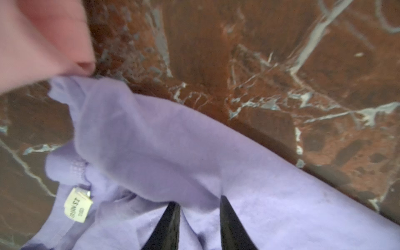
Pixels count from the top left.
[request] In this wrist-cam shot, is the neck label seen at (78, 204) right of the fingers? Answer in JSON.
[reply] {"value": false}
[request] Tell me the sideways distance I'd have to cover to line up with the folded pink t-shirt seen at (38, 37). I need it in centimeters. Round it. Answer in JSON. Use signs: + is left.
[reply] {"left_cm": 6}
